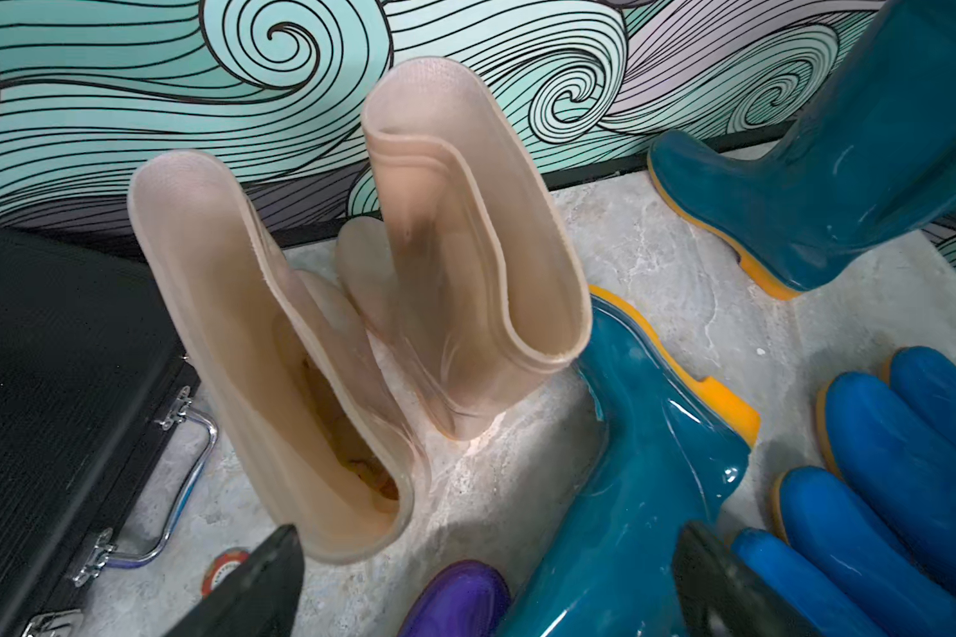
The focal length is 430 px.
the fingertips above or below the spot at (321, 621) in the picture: Above.
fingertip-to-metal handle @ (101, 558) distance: 38.4 cm.
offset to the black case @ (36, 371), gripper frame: Left: 35.1 cm, down: 11.5 cm and forward: 21.0 cm.
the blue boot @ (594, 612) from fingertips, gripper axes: Right: 7.1 cm, down: 22.8 cm and forward: 10.7 cm.
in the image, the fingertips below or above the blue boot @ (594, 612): Above.
